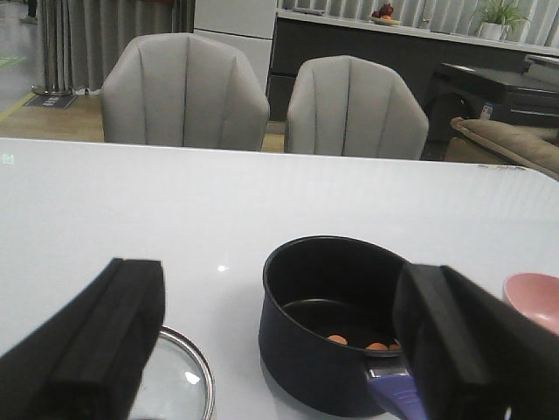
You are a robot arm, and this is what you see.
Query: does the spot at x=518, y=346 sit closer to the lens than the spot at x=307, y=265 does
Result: Yes.
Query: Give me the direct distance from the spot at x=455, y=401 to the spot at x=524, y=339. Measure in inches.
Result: 0.6 in.
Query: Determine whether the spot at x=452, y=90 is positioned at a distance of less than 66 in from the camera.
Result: No.
